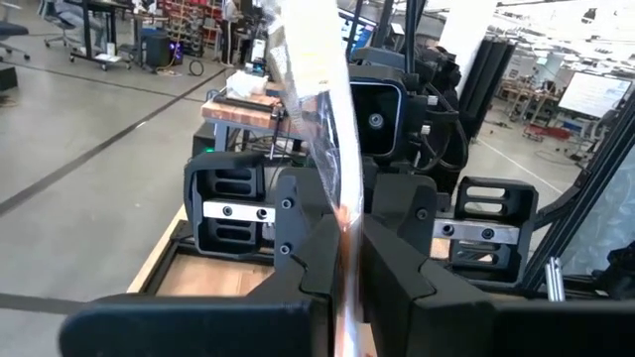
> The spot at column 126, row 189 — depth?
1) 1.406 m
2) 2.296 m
2)
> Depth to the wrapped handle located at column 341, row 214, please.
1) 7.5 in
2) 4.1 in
2)
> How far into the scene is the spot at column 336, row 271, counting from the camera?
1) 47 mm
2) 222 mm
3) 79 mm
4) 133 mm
3)
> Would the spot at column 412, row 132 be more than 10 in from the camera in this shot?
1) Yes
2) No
2)
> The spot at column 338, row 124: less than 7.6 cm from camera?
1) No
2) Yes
1)
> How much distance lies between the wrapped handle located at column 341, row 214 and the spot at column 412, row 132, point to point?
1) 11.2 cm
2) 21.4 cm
1)
